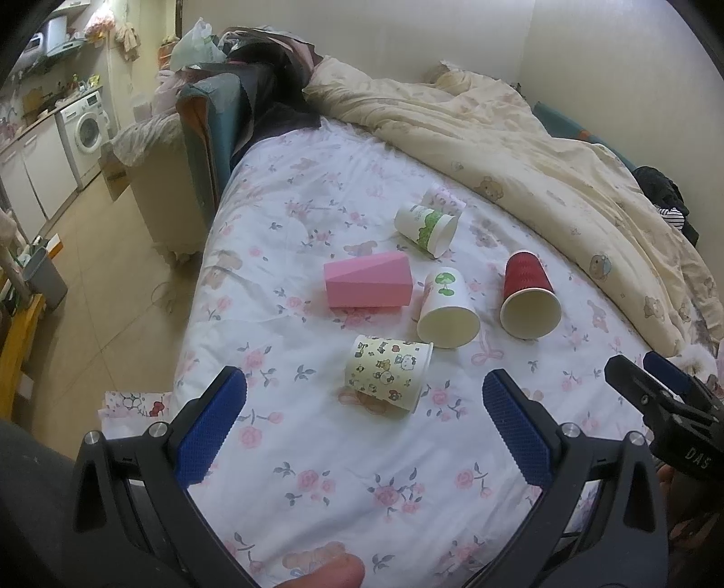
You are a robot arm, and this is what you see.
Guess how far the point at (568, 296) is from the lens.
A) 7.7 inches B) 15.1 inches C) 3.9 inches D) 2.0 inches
B) 15.1 inches
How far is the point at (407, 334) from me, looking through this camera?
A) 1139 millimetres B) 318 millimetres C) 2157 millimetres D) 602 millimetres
B) 318 millimetres
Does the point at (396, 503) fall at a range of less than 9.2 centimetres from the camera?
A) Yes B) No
B) No
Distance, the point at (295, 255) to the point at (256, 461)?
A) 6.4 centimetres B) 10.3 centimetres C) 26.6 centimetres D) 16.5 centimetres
C) 26.6 centimetres
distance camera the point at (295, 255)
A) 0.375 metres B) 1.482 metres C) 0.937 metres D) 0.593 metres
A) 0.375 metres
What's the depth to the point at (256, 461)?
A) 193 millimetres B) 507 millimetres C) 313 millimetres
A) 193 millimetres
